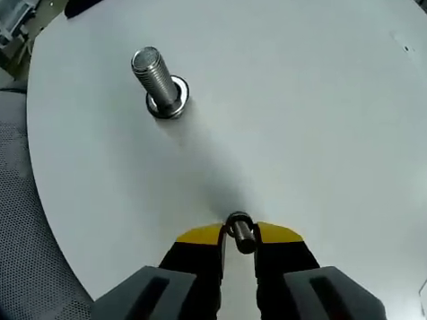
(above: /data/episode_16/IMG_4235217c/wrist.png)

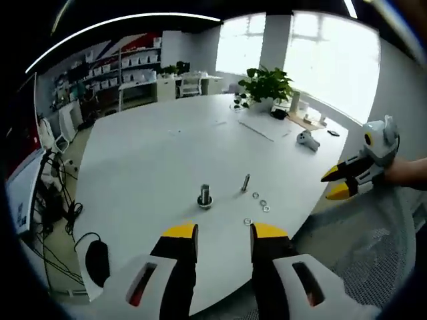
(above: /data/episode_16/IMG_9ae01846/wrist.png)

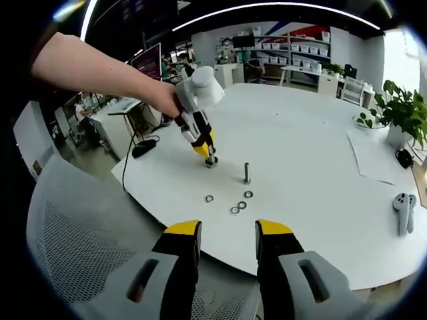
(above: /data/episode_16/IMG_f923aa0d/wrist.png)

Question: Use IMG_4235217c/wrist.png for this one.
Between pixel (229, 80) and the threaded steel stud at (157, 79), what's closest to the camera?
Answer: The threaded steel stud at (157, 79).

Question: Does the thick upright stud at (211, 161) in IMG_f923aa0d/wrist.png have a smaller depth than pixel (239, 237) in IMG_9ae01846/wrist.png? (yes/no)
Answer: No.

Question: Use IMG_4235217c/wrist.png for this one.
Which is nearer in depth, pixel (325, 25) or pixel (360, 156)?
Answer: Pixel (360, 156).

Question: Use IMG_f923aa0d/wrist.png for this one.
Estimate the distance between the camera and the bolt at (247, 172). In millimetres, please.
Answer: 295 mm.

